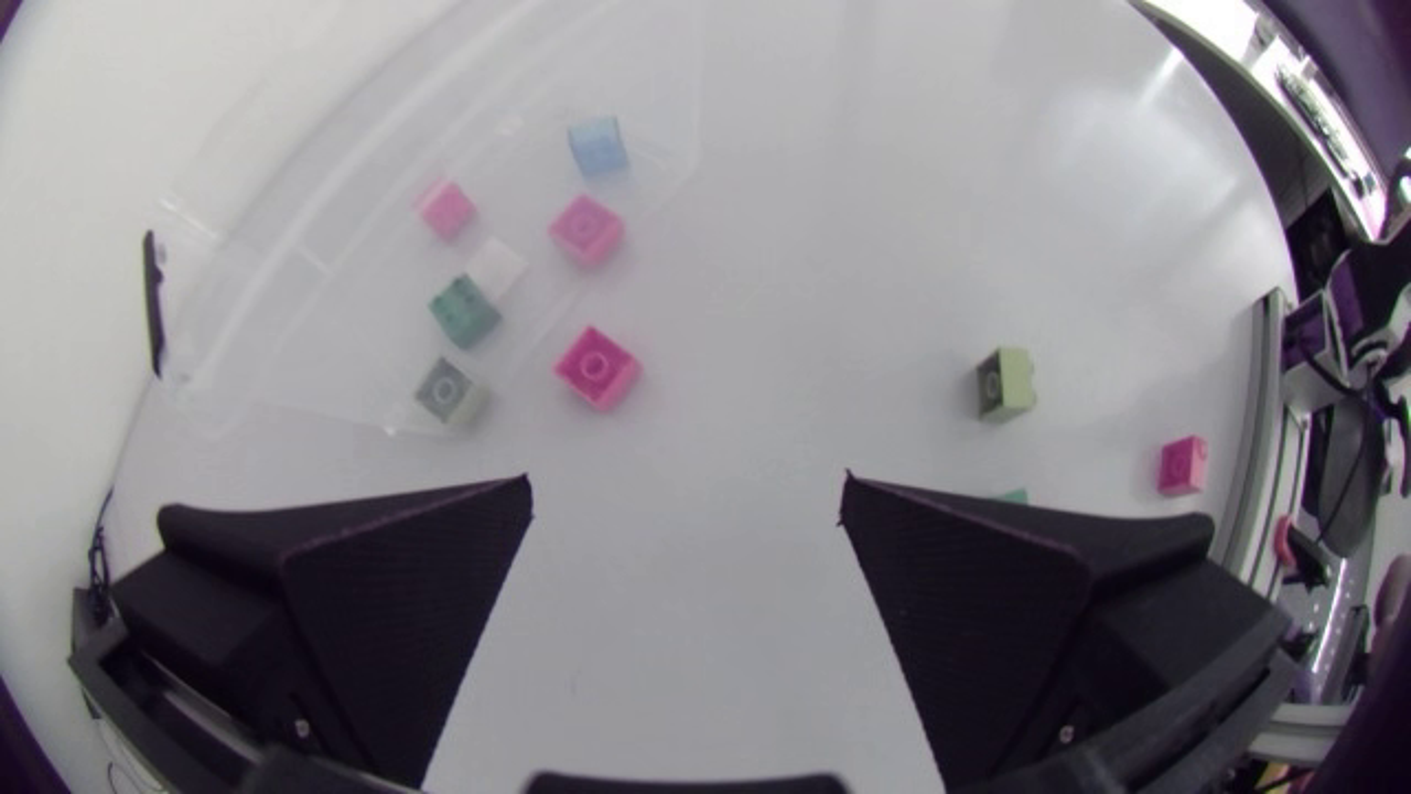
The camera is 24.8 centimeters above the table.
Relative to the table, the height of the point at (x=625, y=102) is 0.0 centimeters.
